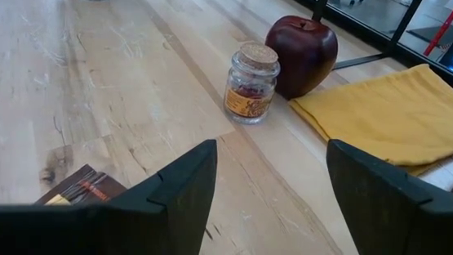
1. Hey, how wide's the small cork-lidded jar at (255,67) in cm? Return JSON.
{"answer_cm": 3.8}
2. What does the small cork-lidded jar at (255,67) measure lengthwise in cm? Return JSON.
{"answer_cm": 6.7}
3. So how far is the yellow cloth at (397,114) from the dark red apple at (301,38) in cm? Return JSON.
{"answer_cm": 13.9}
